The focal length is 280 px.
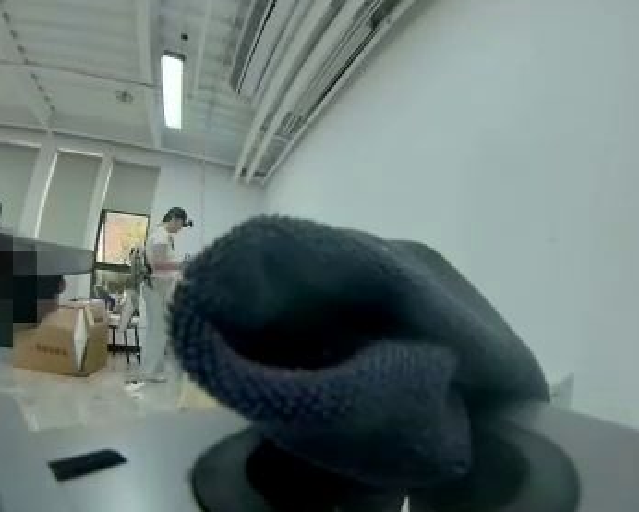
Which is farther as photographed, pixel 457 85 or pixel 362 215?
pixel 362 215

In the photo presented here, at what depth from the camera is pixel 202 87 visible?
260.3cm

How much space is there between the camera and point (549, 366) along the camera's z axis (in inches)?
21.31

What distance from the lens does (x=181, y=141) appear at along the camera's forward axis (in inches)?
140.92

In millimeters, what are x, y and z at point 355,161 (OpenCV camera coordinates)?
(207, -579, 1654)

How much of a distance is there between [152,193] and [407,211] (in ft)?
12.49

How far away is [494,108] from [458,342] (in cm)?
104.0

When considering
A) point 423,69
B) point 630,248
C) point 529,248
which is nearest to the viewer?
point 630,248

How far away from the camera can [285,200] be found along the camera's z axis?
9.801 feet

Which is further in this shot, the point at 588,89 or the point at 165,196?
the point at 165,196

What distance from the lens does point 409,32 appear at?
1276 millimetres

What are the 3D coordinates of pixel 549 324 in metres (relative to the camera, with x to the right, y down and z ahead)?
(0.584, 0.189, 0.557)

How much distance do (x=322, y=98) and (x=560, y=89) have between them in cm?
192.4

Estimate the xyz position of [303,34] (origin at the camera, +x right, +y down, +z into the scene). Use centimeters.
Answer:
(-17.1, -141.1, 154.0)

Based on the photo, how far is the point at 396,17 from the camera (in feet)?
4.12

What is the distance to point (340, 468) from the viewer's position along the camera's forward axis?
0.06 meters

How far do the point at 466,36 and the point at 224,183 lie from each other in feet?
11.98

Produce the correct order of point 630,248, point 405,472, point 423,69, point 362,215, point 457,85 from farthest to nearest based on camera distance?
point 362,215
point 423,69
point 457,85
point 630,248
point 405,472

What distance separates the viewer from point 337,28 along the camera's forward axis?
57.24 inches

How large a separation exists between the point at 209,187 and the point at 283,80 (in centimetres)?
229.7

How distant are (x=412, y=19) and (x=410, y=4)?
0.511 feet

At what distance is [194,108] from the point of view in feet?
9.65

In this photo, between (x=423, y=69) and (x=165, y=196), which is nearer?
(x=423, y=69)
